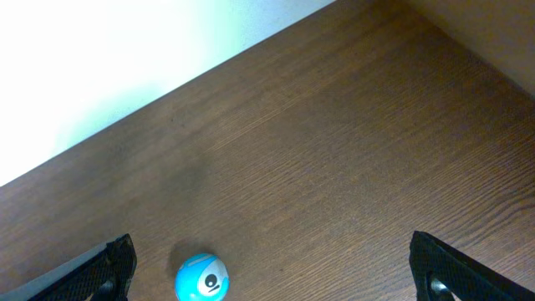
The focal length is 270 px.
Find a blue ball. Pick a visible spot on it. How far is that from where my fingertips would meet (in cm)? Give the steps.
Where the fingertips would meet: pixel (264, 249), depth ≈ 9.5 cm
Blue ball: pixel (203, 280), depth ≈ 28.1 cm
Forward = object depth - fingertip depth = 28.1 - 9.5 = 18.6 cm
Right of the fingertips ≈ -6.4 cm
Down from the fingertips ≈ 10.2 cm
Distance = √(forward² + right² + down²) = √(18.6² + (-6.4)² + 10.2²) = 22.2 cm
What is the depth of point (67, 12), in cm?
30.9
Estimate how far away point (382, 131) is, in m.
0.373
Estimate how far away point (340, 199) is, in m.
0.346
